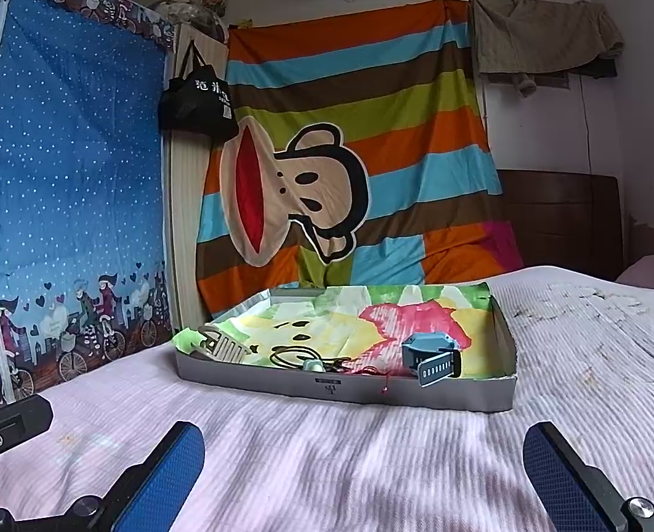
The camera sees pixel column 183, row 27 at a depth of 138 centimeters.
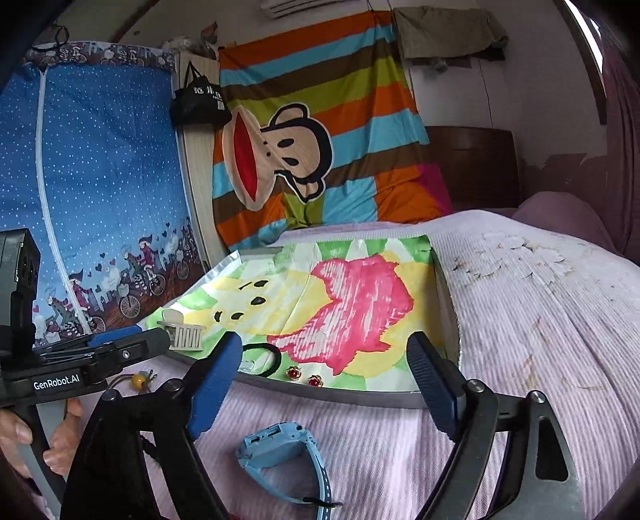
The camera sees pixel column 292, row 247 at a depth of 42 centimeters.
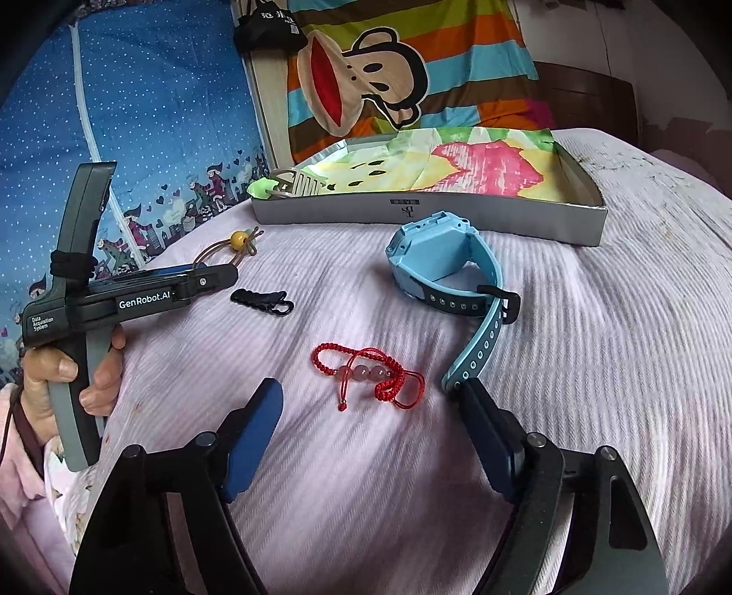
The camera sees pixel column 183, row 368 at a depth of 14 centimeters.
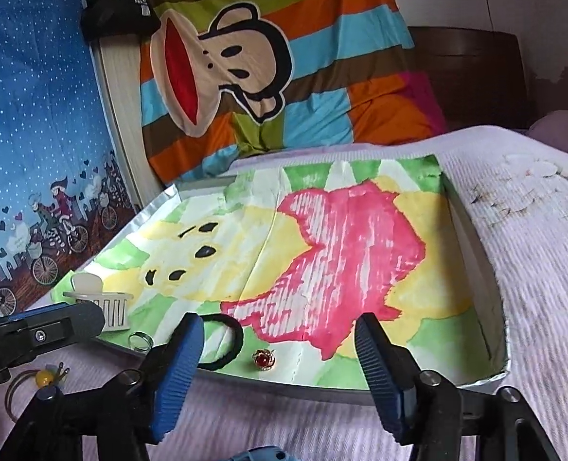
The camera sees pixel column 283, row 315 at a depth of 21 centimeters.
